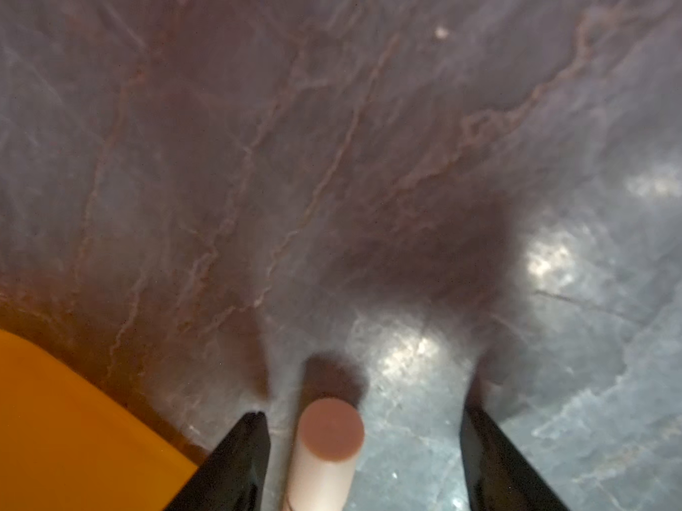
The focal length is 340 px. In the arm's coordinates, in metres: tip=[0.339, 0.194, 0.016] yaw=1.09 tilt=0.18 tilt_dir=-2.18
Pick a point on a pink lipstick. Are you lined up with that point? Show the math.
Pink lipstick: pixel (326, 458)
Going straight down, the gripper lands at: (363, 433)
Offset right in the picture ≈ -0.008 m
Offset up in the picture ≈ 0.004 m
Picture right, in the arm's axes = (cos(yaw), sin(yaw)) = (cos(1.09), sin(1.09)) = (0.462, 0.887)
Picture up, in the arm's axes = (-sin(yaw), cos(yaw)) = (-0.887, 0.462)
Move = offset right * picture right + offset up * picture up = -0.008 * (0.462, 0.887) + 0.004 * (-0.887, 0.462) = (-0.007, -0.005) m
Target = tip + move = (0.339, 0.194) + (-0.007, -0.005) = (0.332, 0.189) m
Distance to move = sqrt((-0.007)^2 + (-0.005)^2) = 0.009 m
Lined up (within 0.02 m)? 0.009 < 0.02, so yes
